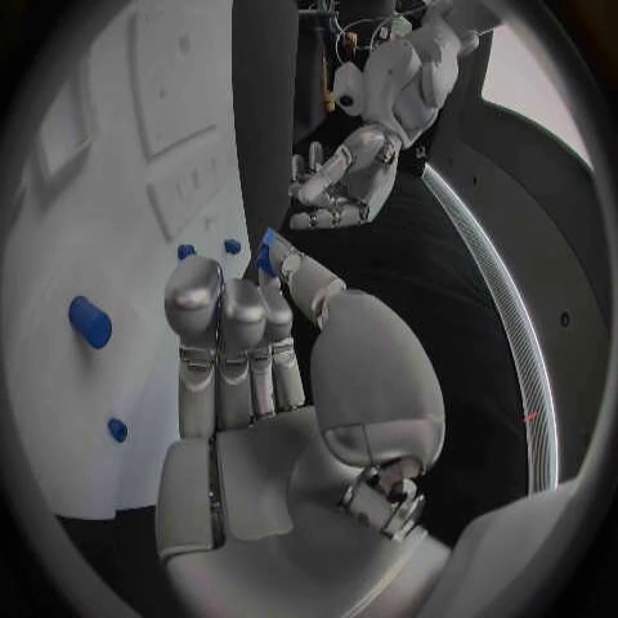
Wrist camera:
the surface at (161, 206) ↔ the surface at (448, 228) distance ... 221.1 cm
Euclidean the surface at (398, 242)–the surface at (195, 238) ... 140.1 cm
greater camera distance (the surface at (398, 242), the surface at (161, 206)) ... the surface at (398, 242)
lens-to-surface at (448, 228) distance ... 140.3 cm
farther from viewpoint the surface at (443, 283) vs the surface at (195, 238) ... the surface at (443, 283)
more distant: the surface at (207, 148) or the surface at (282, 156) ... the surface at (282, 156)
